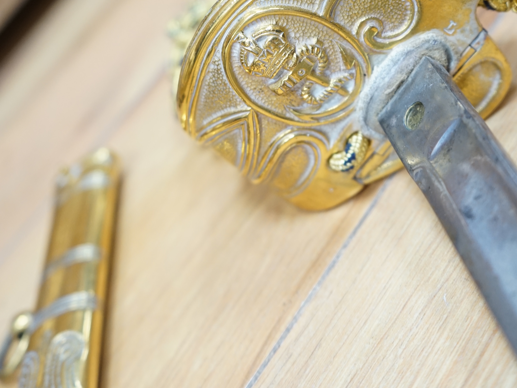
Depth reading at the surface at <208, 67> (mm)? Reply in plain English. It's about 285 mm away.
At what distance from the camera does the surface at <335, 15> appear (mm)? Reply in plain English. 287 mm from the camera.
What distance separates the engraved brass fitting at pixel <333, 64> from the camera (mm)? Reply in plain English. 294 mm.
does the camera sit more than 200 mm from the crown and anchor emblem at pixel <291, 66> yes
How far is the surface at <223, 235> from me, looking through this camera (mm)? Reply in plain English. About 379 mm from the camera.
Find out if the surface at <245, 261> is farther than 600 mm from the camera no
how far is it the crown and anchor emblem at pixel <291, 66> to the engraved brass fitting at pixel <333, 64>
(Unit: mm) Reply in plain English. ~14 mm
